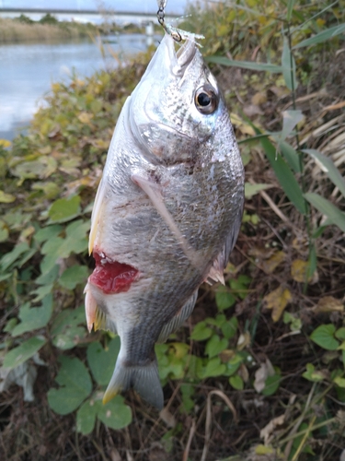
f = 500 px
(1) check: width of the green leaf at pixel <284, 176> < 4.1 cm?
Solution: Yes
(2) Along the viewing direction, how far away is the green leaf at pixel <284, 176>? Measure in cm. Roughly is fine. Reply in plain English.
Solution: Seen from the camera, the green leaf at pixel <284, 176> lies at a depth of 56 cm.
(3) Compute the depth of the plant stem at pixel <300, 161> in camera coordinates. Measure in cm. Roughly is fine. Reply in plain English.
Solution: The plant stem at pixel <300, 161> is at a depth of 57 cm.
